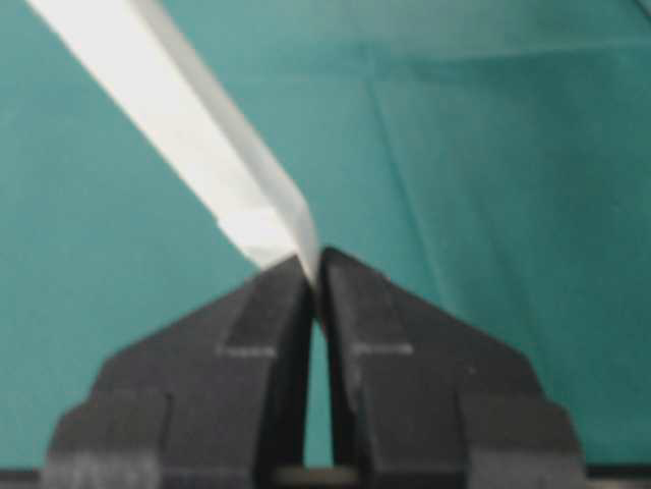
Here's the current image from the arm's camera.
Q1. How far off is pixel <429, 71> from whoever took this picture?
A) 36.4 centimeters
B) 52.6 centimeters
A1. A)

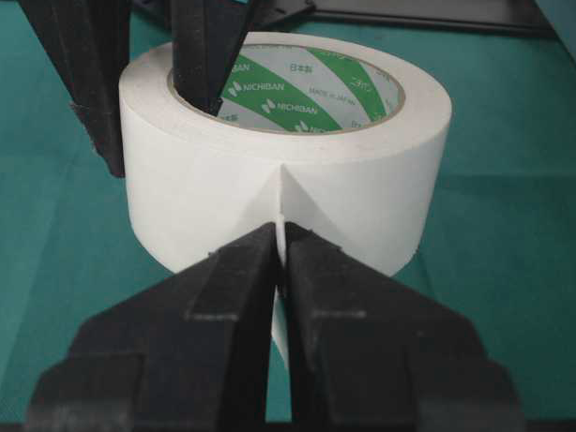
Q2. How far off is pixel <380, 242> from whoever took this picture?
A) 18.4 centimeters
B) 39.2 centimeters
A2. A)

